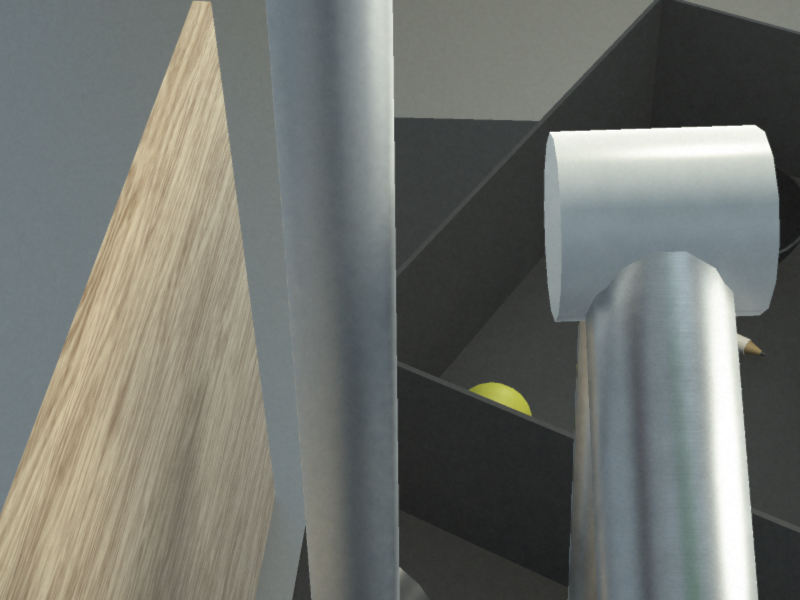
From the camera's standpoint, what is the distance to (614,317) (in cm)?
74.8

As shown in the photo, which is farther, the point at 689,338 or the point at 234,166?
the point at 234,166

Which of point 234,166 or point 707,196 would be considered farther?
point 234,166

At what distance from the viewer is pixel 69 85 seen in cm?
299.4

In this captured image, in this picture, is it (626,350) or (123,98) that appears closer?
(626,350)

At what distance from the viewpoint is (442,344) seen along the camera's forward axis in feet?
4.479

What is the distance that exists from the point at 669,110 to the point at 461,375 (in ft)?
1.426

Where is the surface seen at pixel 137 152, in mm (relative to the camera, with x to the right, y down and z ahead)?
(-248, -139, 1435)

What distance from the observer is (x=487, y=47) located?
3048 mm

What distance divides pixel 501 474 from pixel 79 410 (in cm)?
34.2

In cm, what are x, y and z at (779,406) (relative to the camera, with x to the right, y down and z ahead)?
(33.6, 9.4, 134.4)

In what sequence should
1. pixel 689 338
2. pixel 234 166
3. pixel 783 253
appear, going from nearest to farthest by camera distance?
1. pixel 689 338
2. pixel 783 253
3. pixel 234 166

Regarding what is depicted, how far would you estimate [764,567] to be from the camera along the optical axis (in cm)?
106.4

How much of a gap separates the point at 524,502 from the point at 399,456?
115 mm

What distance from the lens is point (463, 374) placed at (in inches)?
54.62

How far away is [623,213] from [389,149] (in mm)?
120

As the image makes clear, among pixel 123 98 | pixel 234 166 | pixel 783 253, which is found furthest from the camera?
pixel 123 98

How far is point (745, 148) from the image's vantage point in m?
0.760

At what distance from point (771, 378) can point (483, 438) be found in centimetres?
35.0

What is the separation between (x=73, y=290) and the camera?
252.7cm

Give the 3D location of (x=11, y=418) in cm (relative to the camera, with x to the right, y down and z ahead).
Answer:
(-59.1, 18.0, 230.8)

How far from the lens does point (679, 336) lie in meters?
0.732

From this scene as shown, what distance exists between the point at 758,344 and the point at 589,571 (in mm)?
563
